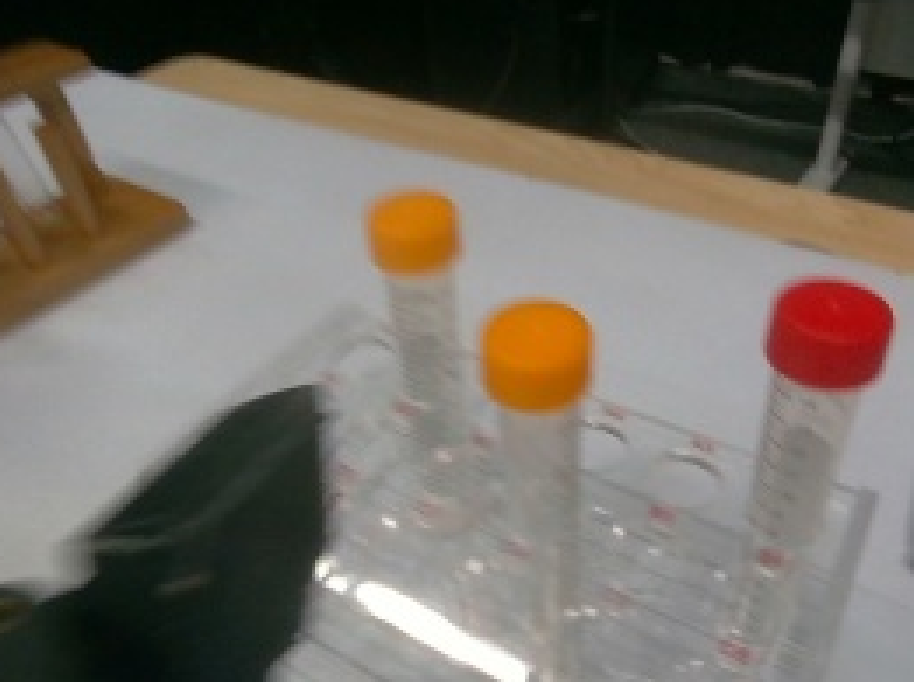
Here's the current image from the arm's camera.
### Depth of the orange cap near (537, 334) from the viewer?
That's 13.6 centimetres.

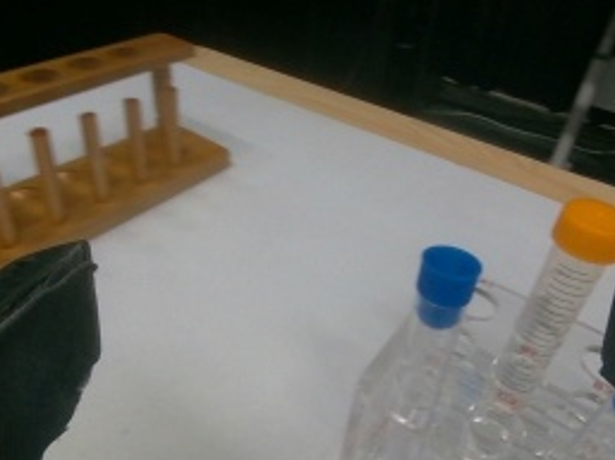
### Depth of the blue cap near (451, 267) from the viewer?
That's 14.1 centimetres.

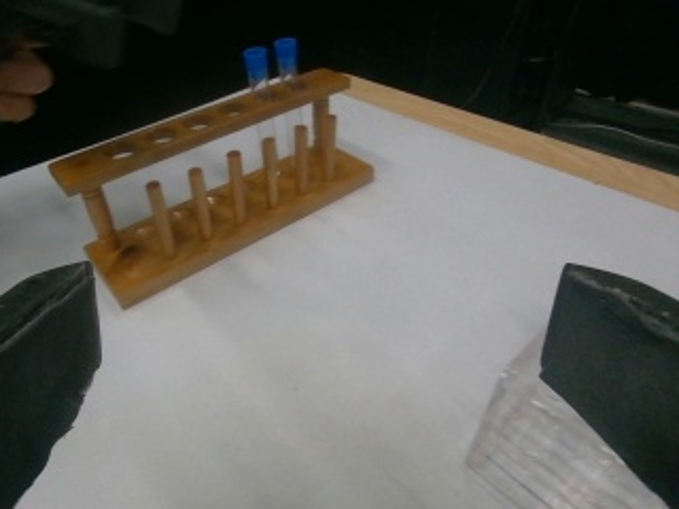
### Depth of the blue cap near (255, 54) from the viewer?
That's 32.9 centimetres.

